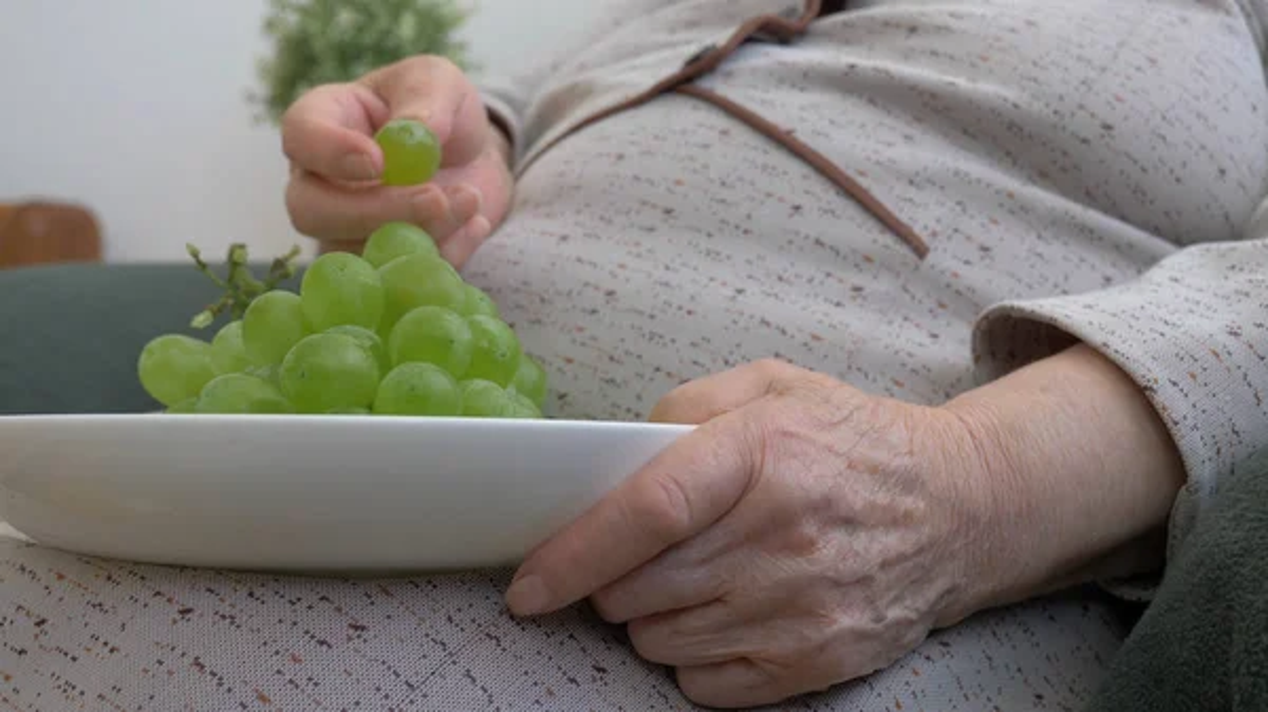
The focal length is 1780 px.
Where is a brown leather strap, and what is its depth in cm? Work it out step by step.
Location: (814, 163)
Edge pixels: (683, 85), (928, 248)
Size in the image = sqrt((928 - 683)**2 + (248 - 85)**2) = 294 px
Physical size ~ 10.7 cm
Depth = focal length * physical size / size in the image = 1780 * 10.7 / 294 = 64.8 cm
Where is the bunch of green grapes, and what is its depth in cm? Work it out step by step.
Location: (358, 343)
Edge pixels: (138, 364), (514, 334)
Size in the image = sqrt((514 - 138)**2 + (364 - 334)**2) = 377 px
Physical size ~ 10.4 cm
Depth = focal length * physical size / size in the image = 1780 * 10.4 / 377 = 49.1 cm
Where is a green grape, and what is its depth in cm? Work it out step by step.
Location: (328, 375)
Edge pixels: (282, 375), (377, 372)
Size in the image = sqrt((377 - 282)**2 + (375 - 372)**2) = 95 px
Physical size ~ 2.5 cm
Depth = focal length * physical size / size in the image = 1780 * 2.5 / 95 = 46.8 cm
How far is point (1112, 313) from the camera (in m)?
0.536
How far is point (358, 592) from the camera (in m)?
0.459
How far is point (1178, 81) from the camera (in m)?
0.650
